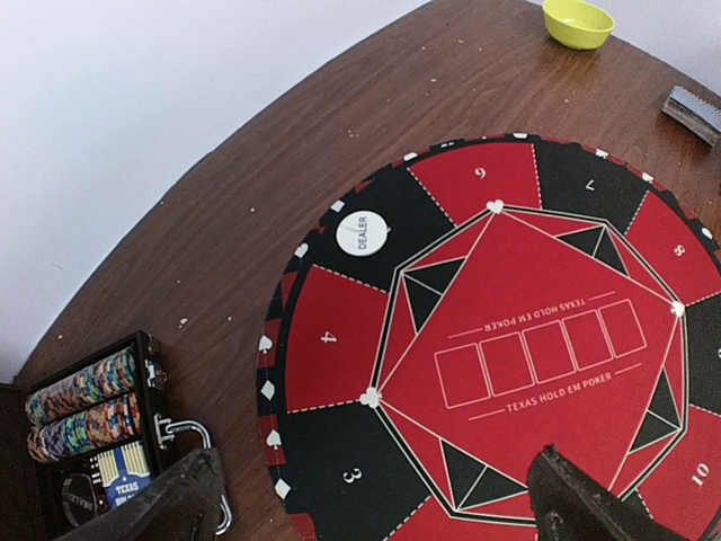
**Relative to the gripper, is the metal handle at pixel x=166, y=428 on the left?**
Yes.

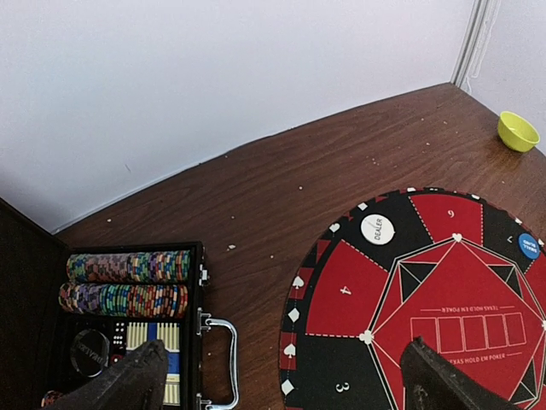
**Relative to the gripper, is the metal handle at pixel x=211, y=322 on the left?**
Yes.

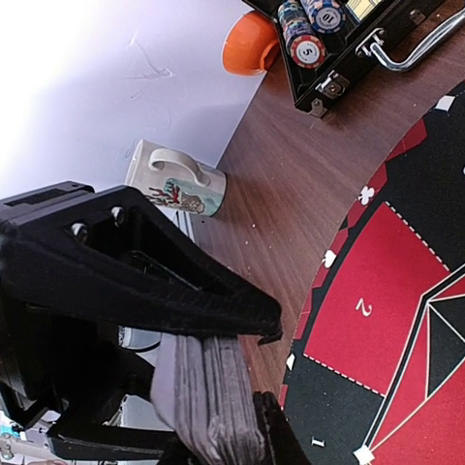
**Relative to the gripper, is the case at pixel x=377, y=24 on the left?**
No.

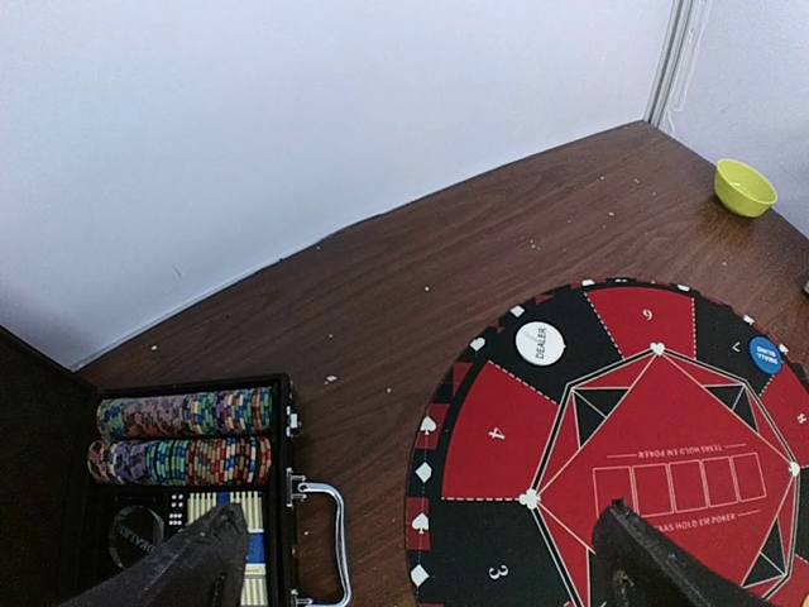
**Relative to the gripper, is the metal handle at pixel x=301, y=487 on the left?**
Yes.

